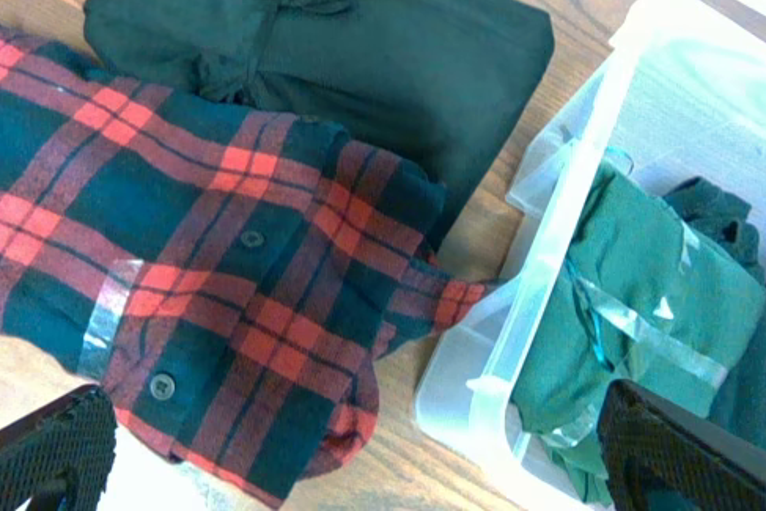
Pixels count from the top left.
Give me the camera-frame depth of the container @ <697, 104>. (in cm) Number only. 31.6
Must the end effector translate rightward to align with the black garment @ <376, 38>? Yes
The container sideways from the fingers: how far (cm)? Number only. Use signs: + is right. 22.0
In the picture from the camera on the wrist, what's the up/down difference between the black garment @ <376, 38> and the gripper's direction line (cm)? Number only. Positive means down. -3.8
